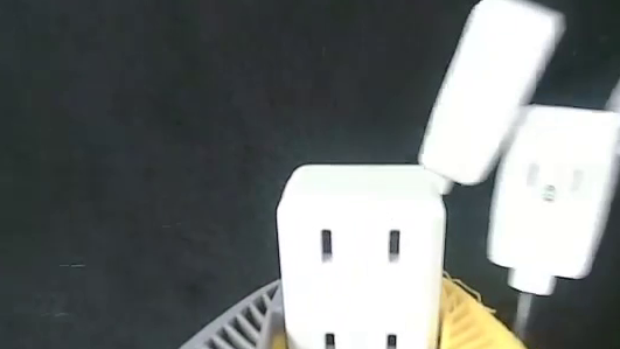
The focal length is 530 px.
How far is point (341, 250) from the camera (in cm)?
10.1
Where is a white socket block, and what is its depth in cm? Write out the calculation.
Pixel: (361, 228)
Opposite edges: (283, 292), (439, 294)
Apparent size = sqrt((439 - 283)^2 + (294 - 292)^2) = 156 px
Actual size: about 3.1 cm
Distance = focal length * actual size / apparent size = 530 * 3.1 / 156 = 10.5 cm
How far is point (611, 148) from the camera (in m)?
0.153
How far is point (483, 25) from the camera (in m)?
0.142
